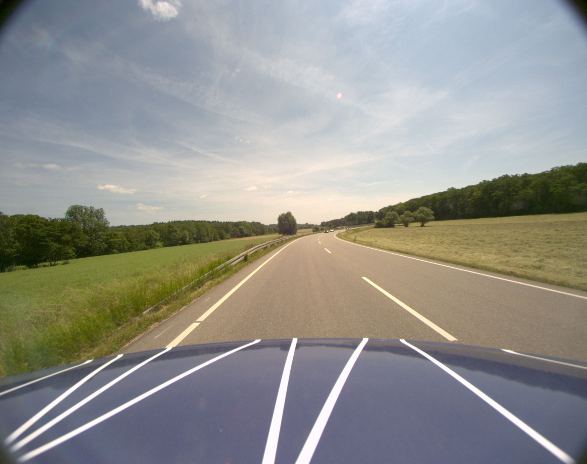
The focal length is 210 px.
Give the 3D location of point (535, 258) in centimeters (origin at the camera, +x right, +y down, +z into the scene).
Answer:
(1627, 176, 1385)

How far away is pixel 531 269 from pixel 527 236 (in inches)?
1061

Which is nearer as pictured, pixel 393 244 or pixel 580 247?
pixel 580 247

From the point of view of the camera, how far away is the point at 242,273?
28.3ft

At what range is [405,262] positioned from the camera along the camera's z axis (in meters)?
10.6

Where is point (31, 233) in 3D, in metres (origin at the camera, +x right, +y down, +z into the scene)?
(-55.30, 0.29, 44.69)

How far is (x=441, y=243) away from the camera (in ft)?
92.8

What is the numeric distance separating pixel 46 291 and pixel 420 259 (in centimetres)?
2063

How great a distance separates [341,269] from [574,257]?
15498 mm

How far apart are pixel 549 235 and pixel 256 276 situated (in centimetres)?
4349

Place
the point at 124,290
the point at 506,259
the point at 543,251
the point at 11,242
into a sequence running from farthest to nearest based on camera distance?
the point at 11,242 → the point at 543,251 → the point at 506,259 → the point at 124,290

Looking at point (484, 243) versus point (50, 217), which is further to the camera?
point (50, 217)

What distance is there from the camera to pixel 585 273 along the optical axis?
9.61m

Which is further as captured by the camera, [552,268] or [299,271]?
[552,268]

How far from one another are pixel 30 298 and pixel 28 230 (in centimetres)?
5432

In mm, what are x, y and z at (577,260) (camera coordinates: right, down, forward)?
(16910, 1717, 12272)

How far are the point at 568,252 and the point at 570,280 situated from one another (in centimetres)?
1163

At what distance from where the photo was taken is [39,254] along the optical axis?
152 ft

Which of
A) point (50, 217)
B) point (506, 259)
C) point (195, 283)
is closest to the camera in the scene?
point (195, 283)

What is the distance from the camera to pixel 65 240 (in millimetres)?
50082

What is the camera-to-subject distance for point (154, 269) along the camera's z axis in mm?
16098

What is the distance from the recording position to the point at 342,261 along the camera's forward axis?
1131 cm

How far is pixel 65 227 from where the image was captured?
4881 centimetres
